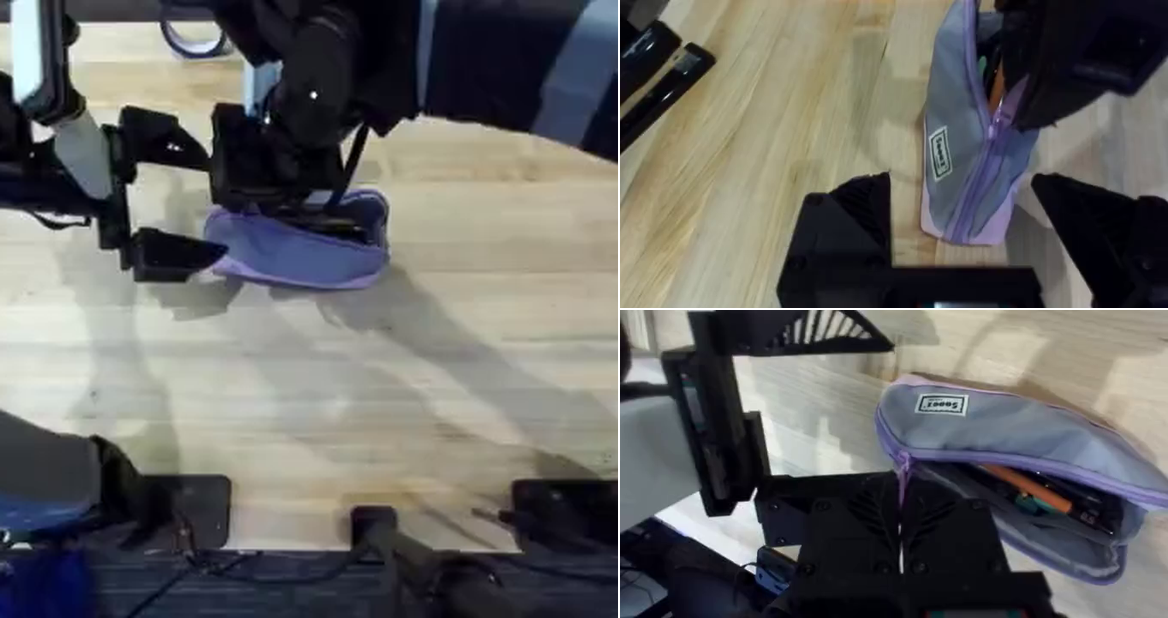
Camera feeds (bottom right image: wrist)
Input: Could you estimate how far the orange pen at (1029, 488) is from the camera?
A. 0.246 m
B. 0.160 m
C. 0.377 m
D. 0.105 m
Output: A. 0.246 m
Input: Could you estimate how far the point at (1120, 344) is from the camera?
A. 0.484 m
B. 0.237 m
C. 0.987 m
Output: B. 0.237 m
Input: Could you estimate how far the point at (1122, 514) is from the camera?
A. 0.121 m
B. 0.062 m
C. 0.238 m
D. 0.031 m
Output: C. 0.238 m
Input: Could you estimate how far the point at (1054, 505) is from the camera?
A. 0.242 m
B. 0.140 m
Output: A. 0.242 m
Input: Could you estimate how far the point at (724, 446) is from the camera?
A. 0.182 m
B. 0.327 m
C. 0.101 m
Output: A. 0.182 m
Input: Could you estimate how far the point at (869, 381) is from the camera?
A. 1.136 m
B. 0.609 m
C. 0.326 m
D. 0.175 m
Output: C. 0.326 m
